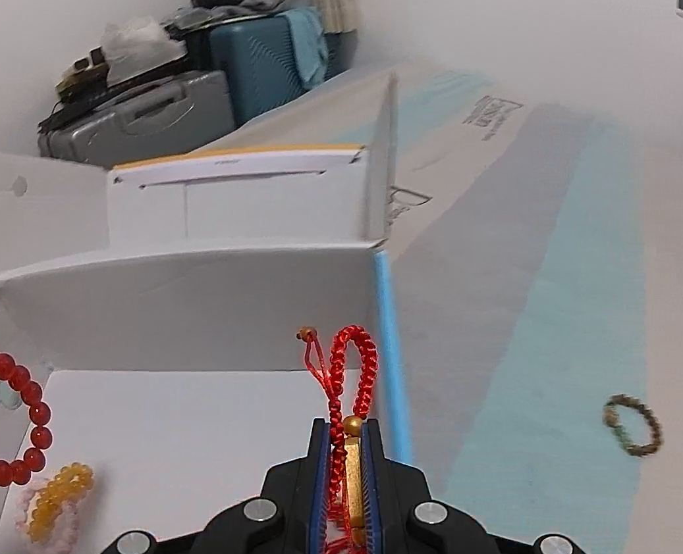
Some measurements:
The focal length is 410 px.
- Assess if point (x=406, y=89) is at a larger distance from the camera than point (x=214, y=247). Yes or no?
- yes
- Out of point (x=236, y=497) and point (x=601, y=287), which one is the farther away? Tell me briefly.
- Point (x=601, y=287) is further.
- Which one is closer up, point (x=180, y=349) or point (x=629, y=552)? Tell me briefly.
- Point (x=629, y=552) sits closer.
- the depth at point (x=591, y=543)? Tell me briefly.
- Depth: 194 millimetres.
